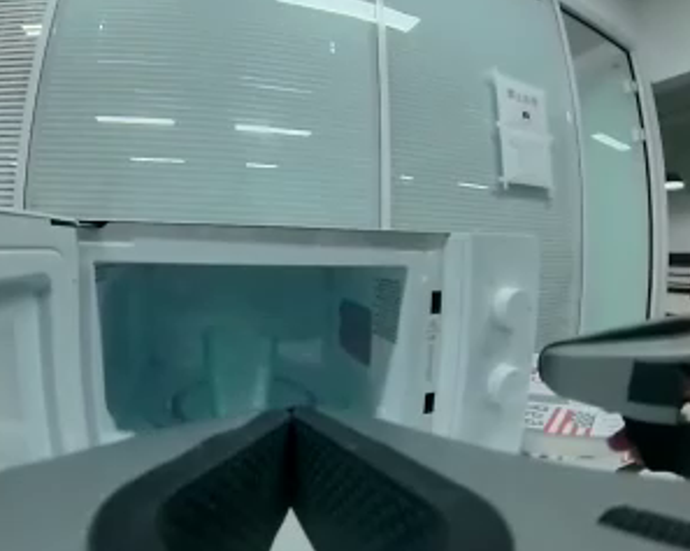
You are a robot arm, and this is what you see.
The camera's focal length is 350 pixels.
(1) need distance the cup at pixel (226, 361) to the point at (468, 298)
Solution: 23.2 cm
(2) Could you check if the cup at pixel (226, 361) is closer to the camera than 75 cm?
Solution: Yep
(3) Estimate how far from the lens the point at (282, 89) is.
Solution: 94.5 cm
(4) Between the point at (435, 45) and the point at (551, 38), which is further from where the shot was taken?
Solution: The point at (551, 38)
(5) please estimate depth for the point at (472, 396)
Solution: 33.6 cm
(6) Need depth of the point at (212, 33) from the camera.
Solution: 85.1 cm
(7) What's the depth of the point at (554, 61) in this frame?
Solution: 140.2 cm
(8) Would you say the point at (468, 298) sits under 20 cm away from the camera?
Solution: Nope
